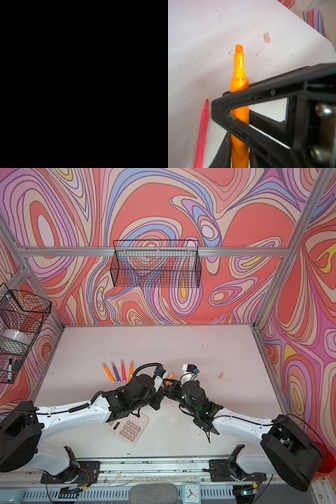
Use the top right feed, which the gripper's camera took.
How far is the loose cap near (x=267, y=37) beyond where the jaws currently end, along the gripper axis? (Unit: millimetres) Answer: 296 mm forward.
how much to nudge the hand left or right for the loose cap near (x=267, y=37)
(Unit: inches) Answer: It comes to 3.9 in right.
